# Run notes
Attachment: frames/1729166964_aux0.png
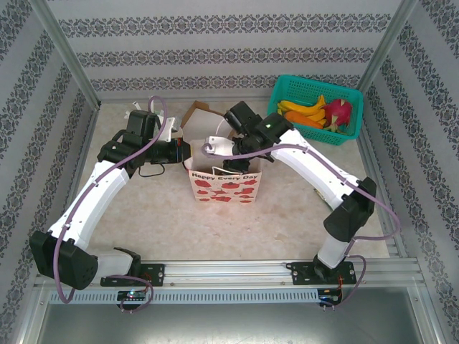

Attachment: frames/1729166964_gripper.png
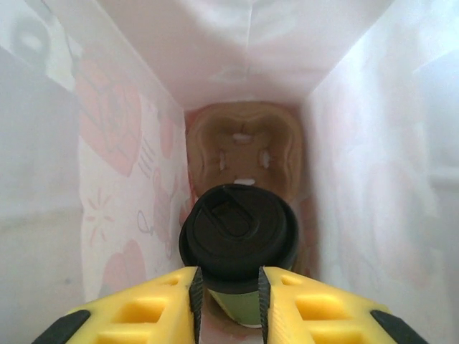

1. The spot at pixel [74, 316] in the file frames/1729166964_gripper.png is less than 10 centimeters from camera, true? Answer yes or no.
yes
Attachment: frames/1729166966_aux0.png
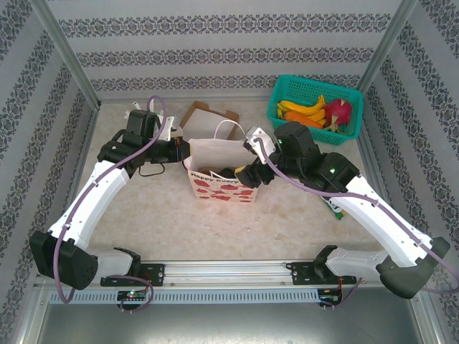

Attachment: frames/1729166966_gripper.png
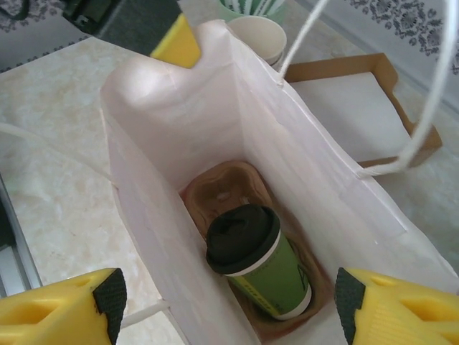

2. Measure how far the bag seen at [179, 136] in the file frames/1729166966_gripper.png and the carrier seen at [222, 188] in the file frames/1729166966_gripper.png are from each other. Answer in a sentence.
It's about 13.1 centimeters.
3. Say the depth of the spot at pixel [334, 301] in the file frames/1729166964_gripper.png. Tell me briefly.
6.9 centimeters, roughly.
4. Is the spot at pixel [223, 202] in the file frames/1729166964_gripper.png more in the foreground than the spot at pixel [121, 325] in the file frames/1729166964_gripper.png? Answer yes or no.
no
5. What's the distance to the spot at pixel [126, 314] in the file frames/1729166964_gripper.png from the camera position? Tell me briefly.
About 6.9 centimeters.
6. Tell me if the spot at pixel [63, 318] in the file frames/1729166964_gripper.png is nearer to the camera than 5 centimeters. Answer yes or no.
no
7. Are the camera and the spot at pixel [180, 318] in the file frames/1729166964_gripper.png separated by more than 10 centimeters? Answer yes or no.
no
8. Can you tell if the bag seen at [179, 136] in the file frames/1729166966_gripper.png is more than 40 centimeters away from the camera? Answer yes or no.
no
